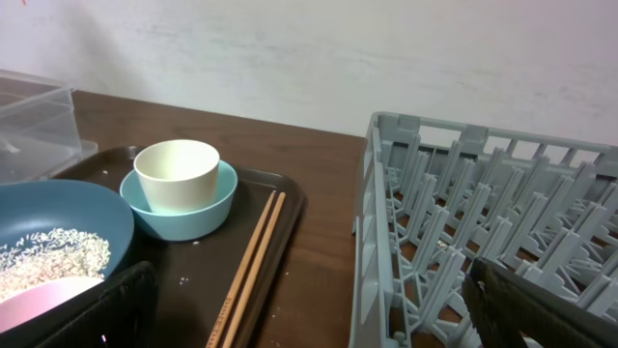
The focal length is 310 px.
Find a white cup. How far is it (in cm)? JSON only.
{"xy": [177, 164], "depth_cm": 33.3}
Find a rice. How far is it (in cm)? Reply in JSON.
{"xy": [59, 254], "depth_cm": 28.6}
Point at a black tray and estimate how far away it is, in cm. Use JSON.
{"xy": [205, 262], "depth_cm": 30.5}
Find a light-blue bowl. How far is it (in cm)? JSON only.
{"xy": [187, 226], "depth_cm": 31.3}
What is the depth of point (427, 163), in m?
0.471
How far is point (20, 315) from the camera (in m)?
0.160
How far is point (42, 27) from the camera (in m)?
0.633
